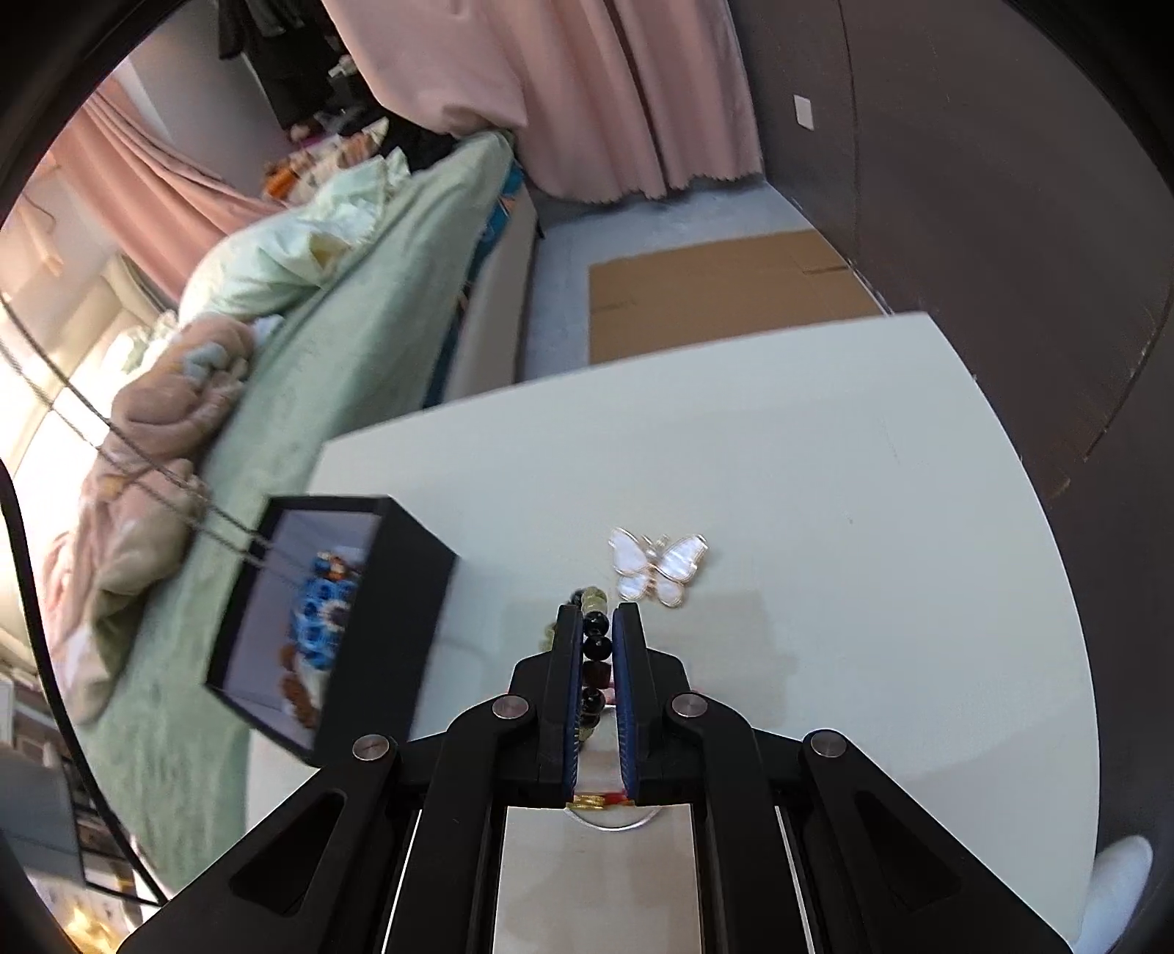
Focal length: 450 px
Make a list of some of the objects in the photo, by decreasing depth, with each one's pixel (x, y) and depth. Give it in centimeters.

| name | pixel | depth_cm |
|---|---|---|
| brown cardboard sheet | [655, 301] | 98.0 |
| white butterfly brooch | [642, 565] | 18.6 |
| black box | [321, 648] | 17.5 |

